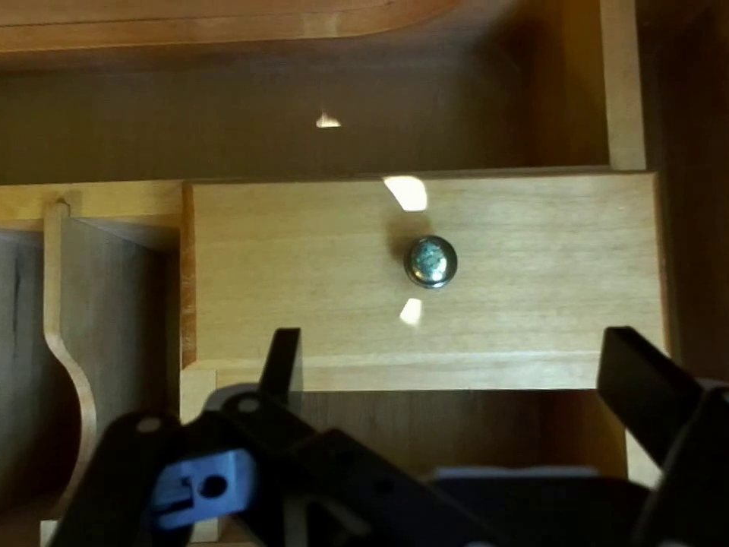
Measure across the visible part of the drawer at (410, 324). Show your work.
True size ~ 22.0 cm
Edges: (181, 322), (664, 327)
Size in pixels = sqrt((664 - 181)**2 + (327 - 322)**2) = 483 px
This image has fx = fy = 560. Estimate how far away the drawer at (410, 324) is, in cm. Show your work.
Distance from the camera = focal length * true size / size in pixels = 560 * 22.0 / 483 = 25.5 cm
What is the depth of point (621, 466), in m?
0.28
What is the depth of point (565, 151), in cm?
33.4
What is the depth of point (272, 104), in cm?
43.4
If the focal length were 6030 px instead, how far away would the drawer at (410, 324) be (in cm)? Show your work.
Distance from the camera = focal length * true size / size in pixels = 6030 * 22.0 / 483 = 274.7 cm
